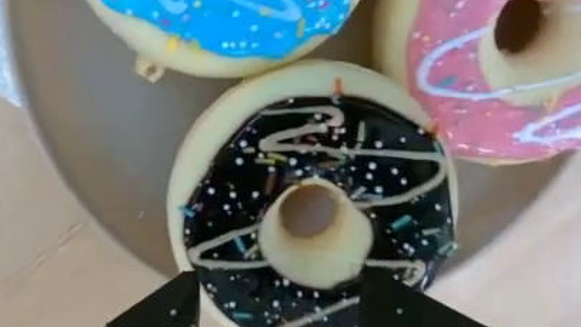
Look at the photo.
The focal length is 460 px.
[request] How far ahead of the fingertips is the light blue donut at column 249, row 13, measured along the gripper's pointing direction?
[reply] About 2.4 cm, forward only.
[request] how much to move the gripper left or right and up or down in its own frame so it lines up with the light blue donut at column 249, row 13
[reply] Move 0.4 cm to the left and 6.2 cm up.
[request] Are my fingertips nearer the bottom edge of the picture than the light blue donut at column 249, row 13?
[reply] Yes.
